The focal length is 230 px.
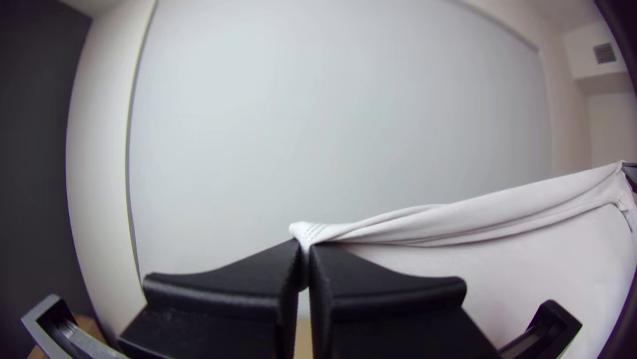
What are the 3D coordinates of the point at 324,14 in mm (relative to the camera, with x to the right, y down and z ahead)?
(55, -459, 504)

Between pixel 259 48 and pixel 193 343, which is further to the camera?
pixel 259 48

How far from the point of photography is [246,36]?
1.717 feet

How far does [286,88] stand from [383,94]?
0.237 metres

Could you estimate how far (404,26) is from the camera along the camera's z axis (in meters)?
0.488

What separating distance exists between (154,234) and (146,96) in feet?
1.403

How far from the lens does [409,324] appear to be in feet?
0.122

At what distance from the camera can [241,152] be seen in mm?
542

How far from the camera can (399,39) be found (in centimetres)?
49.3

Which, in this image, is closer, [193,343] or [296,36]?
[193,343]

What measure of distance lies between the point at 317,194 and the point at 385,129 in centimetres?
22.4

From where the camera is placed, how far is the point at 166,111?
553 mm

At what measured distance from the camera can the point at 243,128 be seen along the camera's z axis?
53.8cm

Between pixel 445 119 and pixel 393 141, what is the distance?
169 millimetres

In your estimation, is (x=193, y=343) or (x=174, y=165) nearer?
(x=193, y=343)

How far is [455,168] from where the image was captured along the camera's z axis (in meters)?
0.504

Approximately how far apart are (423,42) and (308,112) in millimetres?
391

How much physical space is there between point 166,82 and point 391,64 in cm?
63.7

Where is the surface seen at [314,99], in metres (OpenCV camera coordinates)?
(0.024, -0.196, 0.521)

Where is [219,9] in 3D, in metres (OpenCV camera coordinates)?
(-0.259, -0.531, 0.523)

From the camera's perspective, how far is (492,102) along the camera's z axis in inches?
18.90
